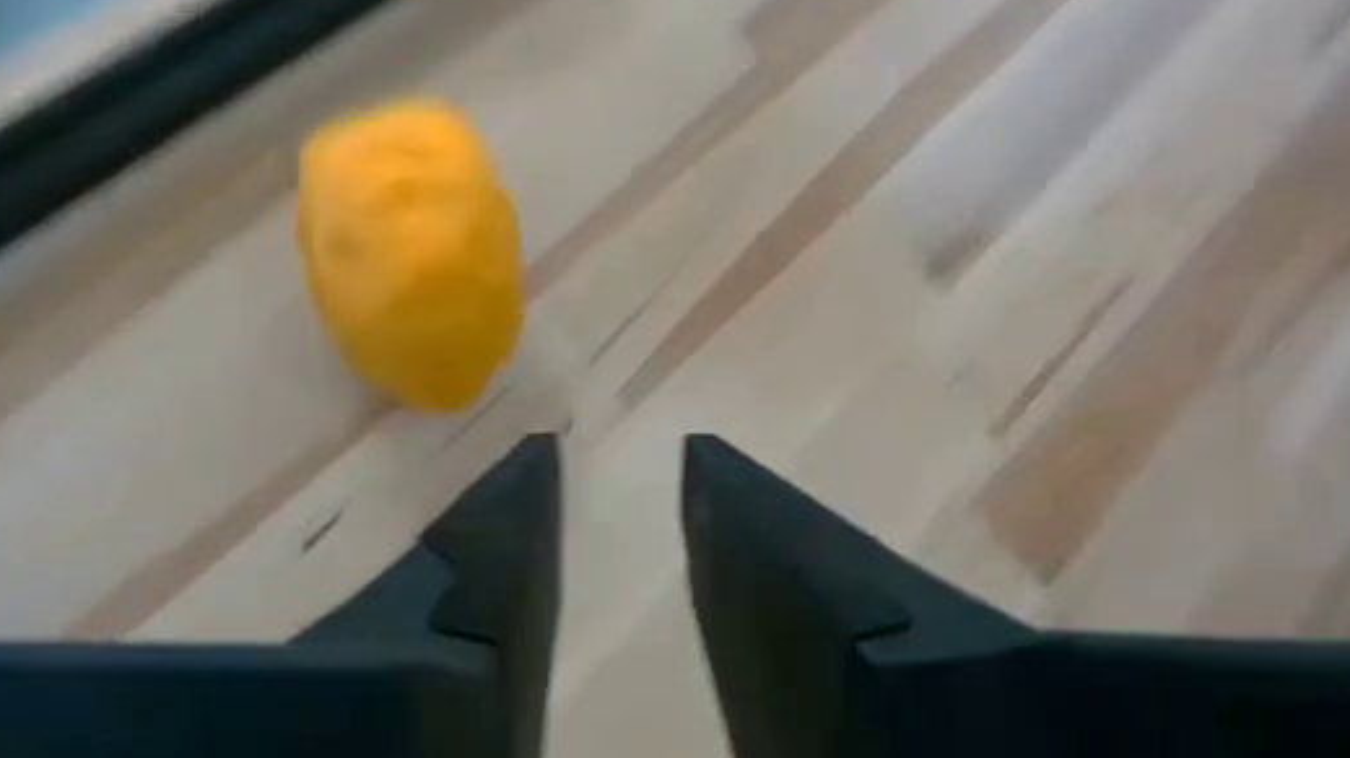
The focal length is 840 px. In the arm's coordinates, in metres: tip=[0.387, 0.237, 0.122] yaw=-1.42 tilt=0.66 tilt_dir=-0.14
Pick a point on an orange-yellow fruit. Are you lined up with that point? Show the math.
Orange-yellow fruit: pixel (411, 250)
Where the gripper would land if lowered straight down: (490, 525)
Error right in the image ≈ -0.027 m
Error up in the image ≈ 0.057 m
Image right, in the arm's axes = (cos(yaw), sin(yaw)) = (cos(-1.42), sin(-1.42)) = (0.150, -0.989)
Image up, in the arm's axes = (-sin(yaw), cos(yaw)) = (0.989, 0.150)
Move = error right · image right + error up · image up = -0.027 · (0.150, -0.989) + 0.057 · (0.989, 0.150) = (0.052, 0.035) m
Goal = tip + move = (0.387, 0.237) + (0.052, 0.035) = (0.439, 0.272) m
Length of the move = √(0.052² + 0.035²) = 0.063 m
Lined up (within 0.02 m)? 0.063 ≥ 0.02, so no
